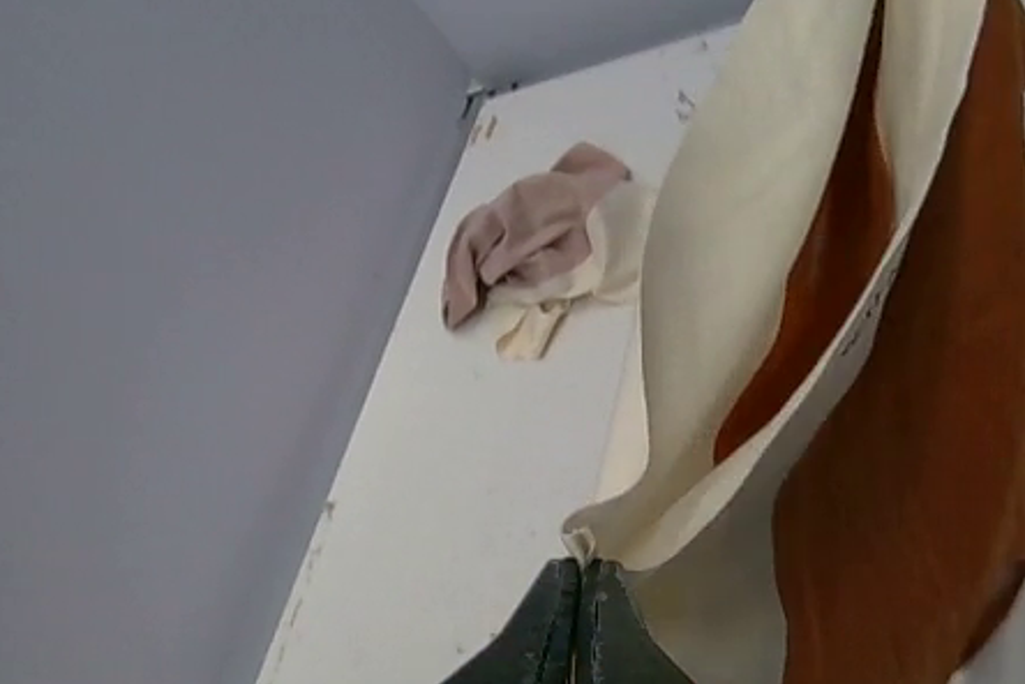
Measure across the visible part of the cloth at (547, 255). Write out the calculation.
Physical size ≈ 18.9 cm
Edge pixels: (446, 324), (645, 189)
Size in pixels = √((645 − 446)² + (324 − 189)²) = 240 px
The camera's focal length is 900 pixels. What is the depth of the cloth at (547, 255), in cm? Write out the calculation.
Distance = focal length × physical size ÷ size in pixels = 900 × 18.9 ÷ 240 = 70.9 cm
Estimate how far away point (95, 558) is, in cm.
58.8
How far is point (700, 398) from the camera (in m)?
0.165
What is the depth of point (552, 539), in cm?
57.8
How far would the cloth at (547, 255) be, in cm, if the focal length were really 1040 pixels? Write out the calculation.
Distance = focal length × physical size ÷ size in pixels = 1040 × 18.9 ÷ 240 = 81.9 cm
